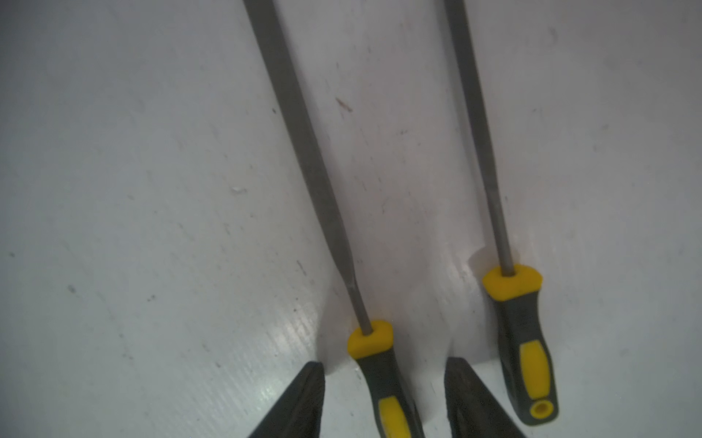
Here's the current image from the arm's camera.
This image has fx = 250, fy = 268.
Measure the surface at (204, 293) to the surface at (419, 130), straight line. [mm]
89mm
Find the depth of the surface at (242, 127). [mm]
73mm
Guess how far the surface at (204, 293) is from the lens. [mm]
87mm
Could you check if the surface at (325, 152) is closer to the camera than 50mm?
no
